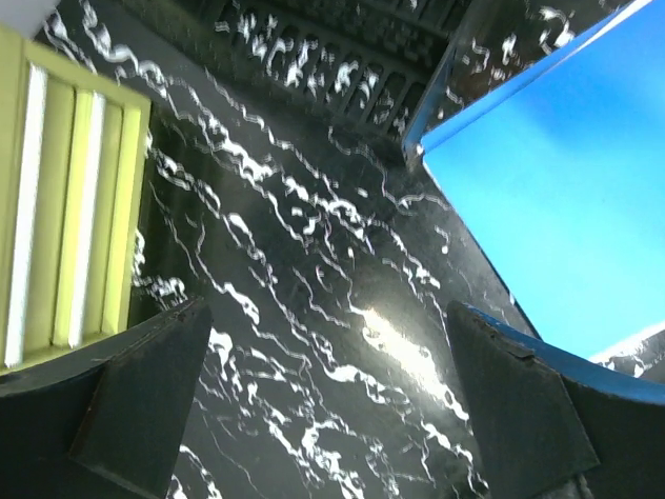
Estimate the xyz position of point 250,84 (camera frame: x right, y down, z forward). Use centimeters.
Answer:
(-8.4, -17.0, 42.3)

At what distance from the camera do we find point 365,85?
0.40m

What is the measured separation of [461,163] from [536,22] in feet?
0.46

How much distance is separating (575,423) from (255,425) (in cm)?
41.6

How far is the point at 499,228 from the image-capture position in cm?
37.1

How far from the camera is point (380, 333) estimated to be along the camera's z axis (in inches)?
15.89

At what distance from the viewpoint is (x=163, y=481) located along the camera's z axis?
10.9 cm

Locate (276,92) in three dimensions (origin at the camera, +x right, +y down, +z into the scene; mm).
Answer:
(-57, -160, 417)

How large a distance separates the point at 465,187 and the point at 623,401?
0.34 meters

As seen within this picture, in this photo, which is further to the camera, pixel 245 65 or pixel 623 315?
pixel 245 65

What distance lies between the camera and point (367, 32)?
0.40 metres

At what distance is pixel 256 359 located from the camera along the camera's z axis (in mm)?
432

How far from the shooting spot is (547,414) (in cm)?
8.0

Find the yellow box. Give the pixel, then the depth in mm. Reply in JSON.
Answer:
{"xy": [69, 207], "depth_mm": 375}

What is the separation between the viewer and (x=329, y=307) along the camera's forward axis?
1.356ft

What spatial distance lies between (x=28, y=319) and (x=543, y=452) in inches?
16.05

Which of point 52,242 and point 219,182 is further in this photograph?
point 219,182
